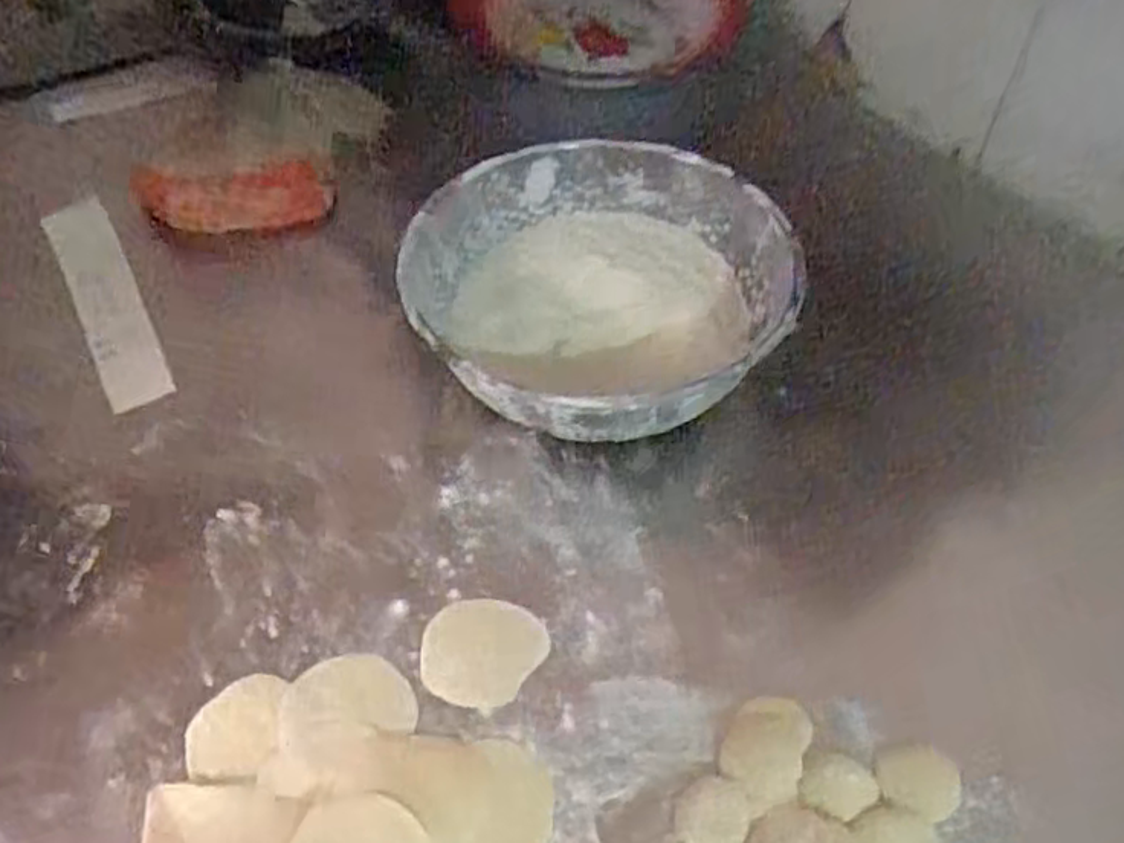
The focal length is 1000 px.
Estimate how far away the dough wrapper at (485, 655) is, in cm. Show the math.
Endpoints: (419, 654), (548, 654)
Actual span ≈ 6.6 cm
Apparent span = 548 - 419 = 129 px
Depth = focal length · actual span / apparent span = 1000 · 6.6 / 129 = 51.2 cm
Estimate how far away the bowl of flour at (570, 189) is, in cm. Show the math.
Endpoints: (395, 285), (807, 285)
Actual span ≈ 25.0 cm
Apparent span = 807 - 395 = 412 px
Depth = focal length · actual span / apparent span = 1000 · 25.0 / 412 = 60.7 cm
